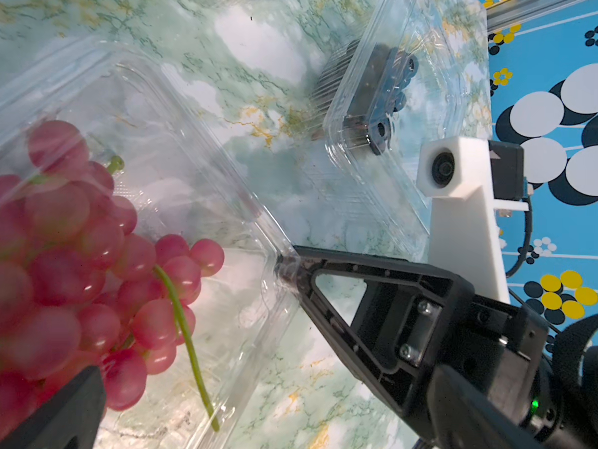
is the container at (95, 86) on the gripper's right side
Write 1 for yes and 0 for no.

0

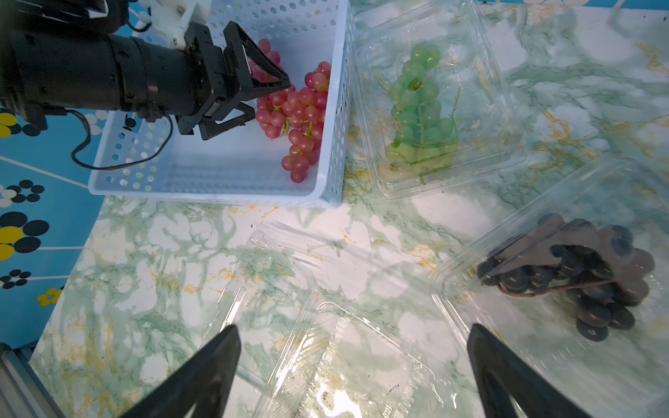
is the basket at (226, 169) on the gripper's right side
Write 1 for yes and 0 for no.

0

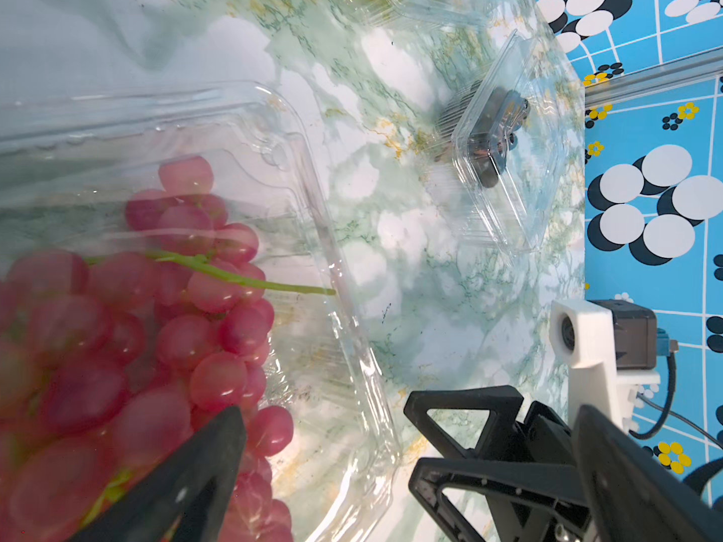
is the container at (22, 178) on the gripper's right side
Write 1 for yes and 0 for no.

0

